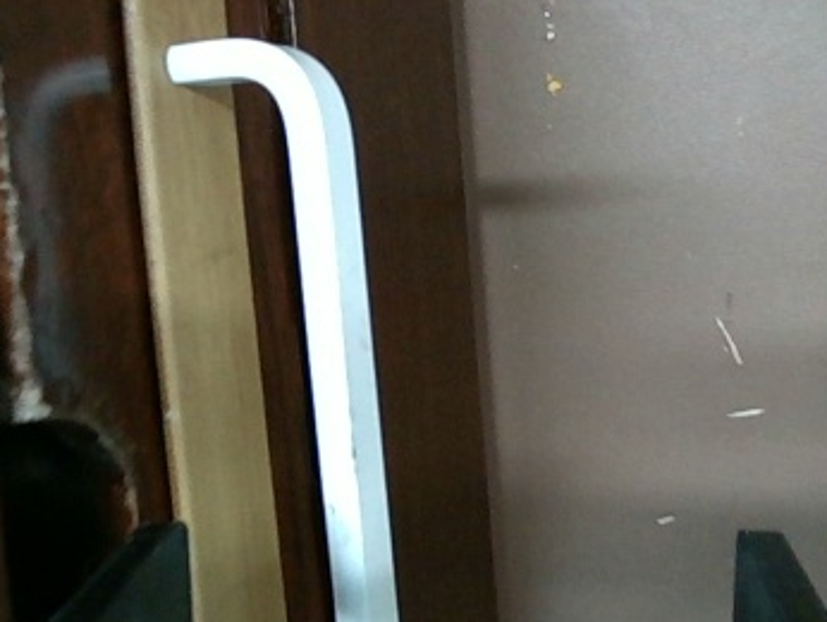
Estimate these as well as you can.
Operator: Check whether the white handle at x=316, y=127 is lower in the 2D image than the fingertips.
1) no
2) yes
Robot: 1
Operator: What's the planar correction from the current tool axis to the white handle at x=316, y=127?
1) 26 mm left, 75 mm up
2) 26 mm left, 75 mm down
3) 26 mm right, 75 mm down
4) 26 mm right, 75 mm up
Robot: 1
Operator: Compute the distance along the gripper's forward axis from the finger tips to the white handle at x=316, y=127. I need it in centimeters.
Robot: 0.6 cm
